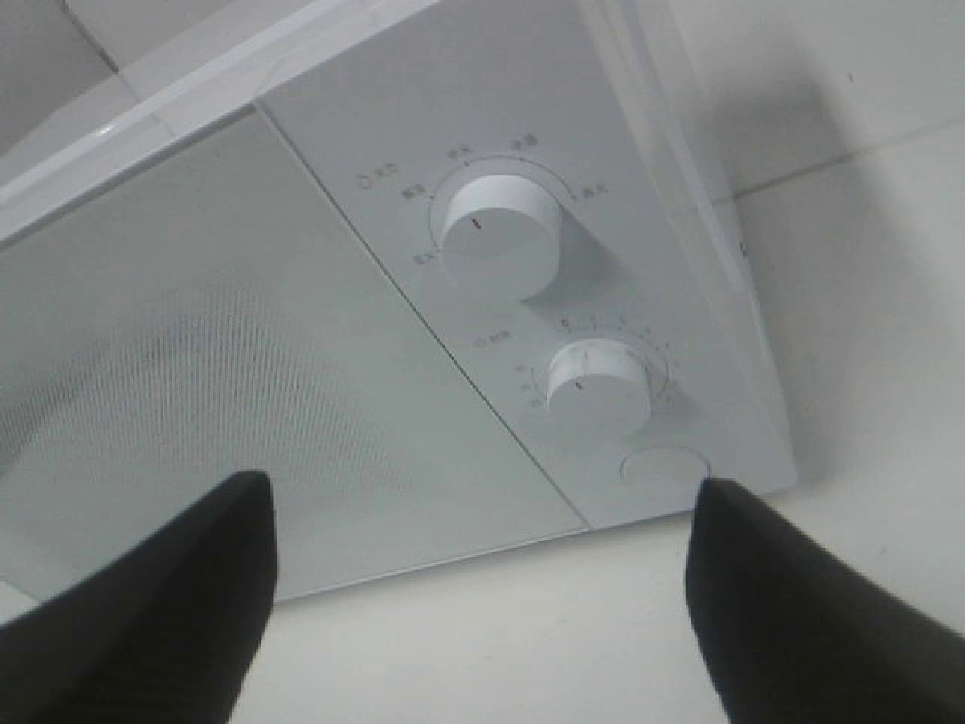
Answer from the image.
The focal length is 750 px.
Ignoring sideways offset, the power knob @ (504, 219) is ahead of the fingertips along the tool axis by 0.114 meters.
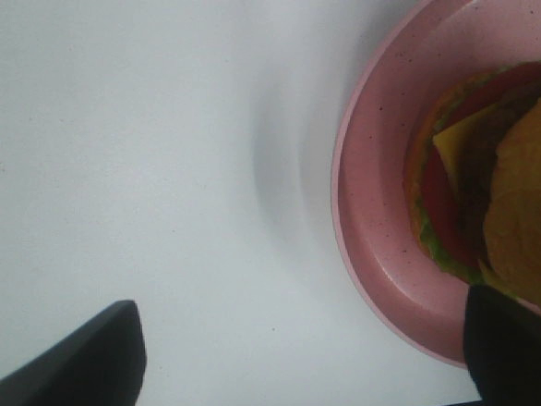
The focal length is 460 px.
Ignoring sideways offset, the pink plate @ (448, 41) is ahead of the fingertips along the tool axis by 0.135 meters.
